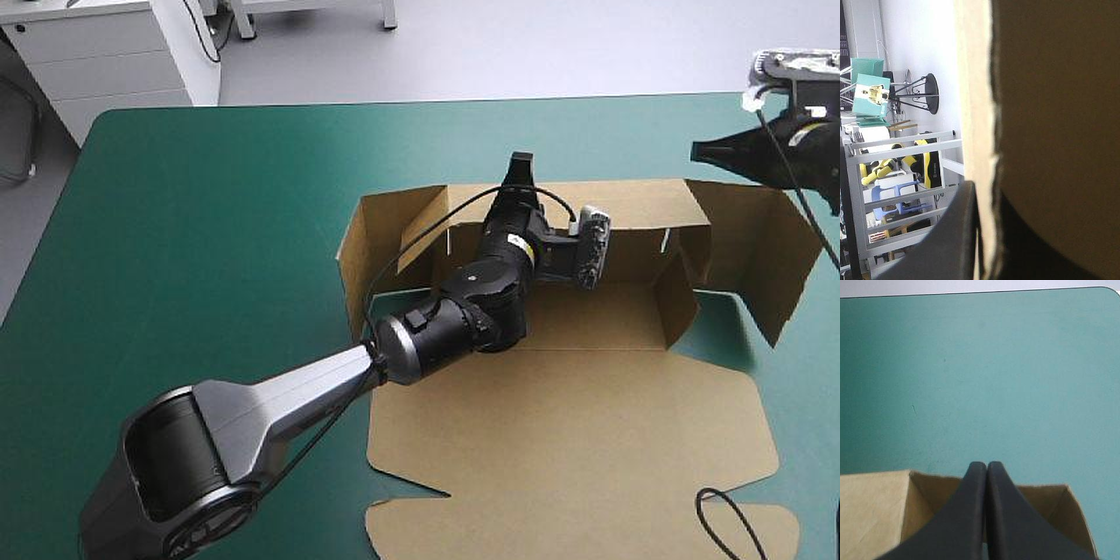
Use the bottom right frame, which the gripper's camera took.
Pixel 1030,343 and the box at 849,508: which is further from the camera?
Pixel 1030,343
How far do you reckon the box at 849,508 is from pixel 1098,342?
Around 16.8 inches
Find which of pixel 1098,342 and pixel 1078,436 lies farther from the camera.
Pixel 1098,342
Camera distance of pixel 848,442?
Around 15.3 inches
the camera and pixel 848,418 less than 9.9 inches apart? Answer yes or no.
No
